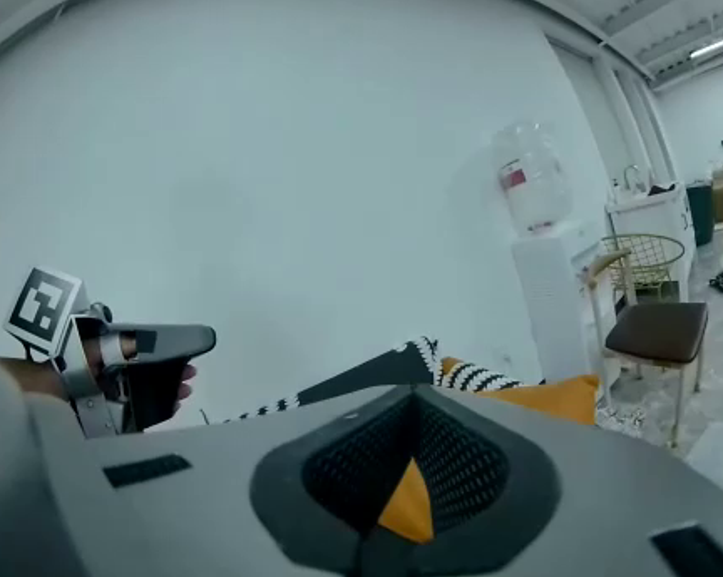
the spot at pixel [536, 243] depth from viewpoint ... 86.3cm
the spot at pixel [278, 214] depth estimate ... 81.9cm
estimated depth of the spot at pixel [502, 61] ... 102.6cm
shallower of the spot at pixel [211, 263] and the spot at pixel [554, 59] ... the spot at pixel [211, 263]
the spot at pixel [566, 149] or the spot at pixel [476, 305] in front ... the spot at pixel [476, 305]
